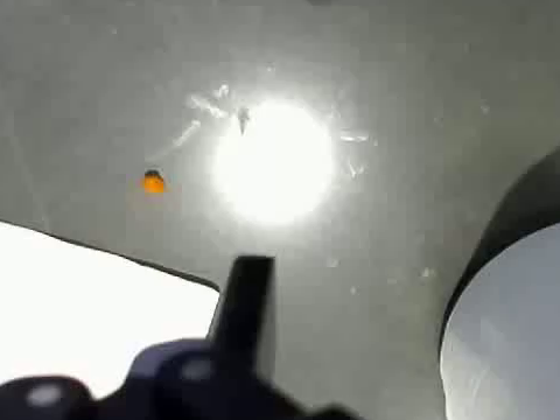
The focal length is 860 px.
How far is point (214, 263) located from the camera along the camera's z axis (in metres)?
0.473

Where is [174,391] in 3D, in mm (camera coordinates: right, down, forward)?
(-13, 23, 112)

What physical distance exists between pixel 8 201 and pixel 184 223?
9.3 centimetres

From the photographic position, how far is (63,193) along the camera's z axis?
0.465 metres

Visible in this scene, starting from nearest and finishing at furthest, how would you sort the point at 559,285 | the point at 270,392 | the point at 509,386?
the point at 270,392 < the point at 509,386 < the point at 559,285

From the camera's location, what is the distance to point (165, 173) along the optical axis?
0.460m

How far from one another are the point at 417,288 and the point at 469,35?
0.463 feet

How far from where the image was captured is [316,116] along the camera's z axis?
1.473 feet

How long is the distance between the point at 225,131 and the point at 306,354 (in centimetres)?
13.4

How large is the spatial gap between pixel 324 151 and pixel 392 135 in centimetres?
3.7

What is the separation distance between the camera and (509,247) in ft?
1.490

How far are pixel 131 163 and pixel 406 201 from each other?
0.148 m

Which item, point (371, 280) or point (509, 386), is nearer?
point (509, 386)

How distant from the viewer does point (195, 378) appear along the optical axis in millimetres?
113

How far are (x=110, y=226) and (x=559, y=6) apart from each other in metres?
0.263

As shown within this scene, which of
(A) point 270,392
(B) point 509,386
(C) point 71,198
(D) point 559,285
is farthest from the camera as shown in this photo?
(C) point 71,198

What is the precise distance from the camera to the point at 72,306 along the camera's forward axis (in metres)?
0.482

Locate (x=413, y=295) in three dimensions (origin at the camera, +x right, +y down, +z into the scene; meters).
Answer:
(0.075, 0.048, 0.474)

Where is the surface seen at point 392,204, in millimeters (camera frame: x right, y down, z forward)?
(61, -3, 460)

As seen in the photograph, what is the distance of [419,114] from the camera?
447mm

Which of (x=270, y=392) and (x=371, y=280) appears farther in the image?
(x=371, y=280)

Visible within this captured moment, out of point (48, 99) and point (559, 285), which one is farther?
point (48, 99)

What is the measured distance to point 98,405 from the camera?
0.376 ft
